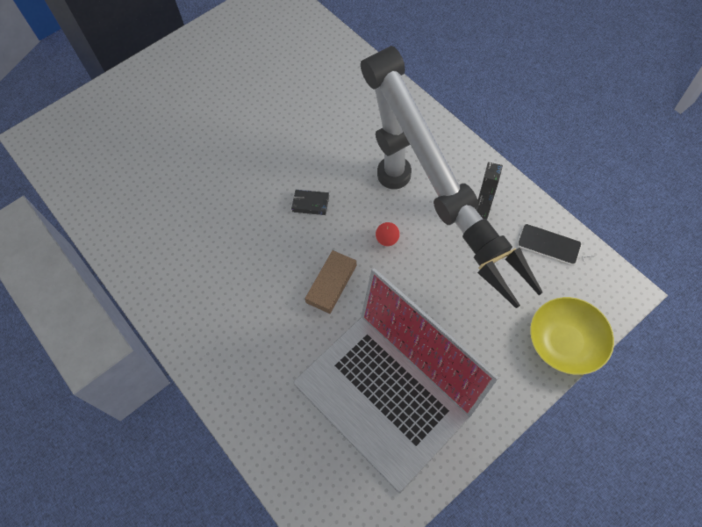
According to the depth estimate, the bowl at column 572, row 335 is 1.48 metres from the camera.
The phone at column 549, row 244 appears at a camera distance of 1.59 metres.
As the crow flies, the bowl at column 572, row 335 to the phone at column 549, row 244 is 0.25 metres.
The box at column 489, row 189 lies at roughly 1.51 metres from the camera.
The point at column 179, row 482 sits 2.08 metres from the camera.
